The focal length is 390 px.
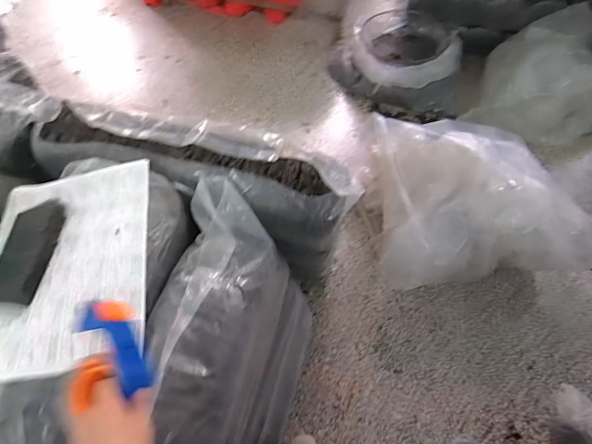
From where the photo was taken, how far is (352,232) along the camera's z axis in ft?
5.786

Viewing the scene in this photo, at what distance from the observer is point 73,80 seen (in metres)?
2.267

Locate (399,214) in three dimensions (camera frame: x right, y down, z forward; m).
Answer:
(0.392, -0.028, 1.450)

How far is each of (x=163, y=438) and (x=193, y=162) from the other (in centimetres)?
54.2

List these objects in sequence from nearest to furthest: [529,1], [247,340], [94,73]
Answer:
[247,340], [529,1], [94,73]

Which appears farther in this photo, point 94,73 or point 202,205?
point 94,73

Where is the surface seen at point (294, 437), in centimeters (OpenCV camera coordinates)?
(-0.2, 73.1, 131.2)

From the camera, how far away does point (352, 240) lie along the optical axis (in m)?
1.703

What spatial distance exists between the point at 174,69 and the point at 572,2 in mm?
2082

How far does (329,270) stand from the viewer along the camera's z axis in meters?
1.624

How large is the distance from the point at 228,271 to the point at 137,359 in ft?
0.867

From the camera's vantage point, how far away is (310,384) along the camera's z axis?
4.628 ft

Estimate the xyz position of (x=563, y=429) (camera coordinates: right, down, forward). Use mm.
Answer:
(747, 581, 1072)

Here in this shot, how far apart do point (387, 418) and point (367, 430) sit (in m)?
0.082

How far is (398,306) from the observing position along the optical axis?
1.579 metres

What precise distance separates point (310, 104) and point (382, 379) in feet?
4.875

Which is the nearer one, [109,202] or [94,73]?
[109,202]

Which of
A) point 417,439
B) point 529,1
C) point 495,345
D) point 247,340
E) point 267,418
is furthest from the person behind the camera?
point 529,1

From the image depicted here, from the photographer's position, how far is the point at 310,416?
1356 millimetres

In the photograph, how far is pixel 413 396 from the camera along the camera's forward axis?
1.407m

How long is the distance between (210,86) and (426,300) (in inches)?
63.25

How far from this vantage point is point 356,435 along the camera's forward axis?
133.6 cm
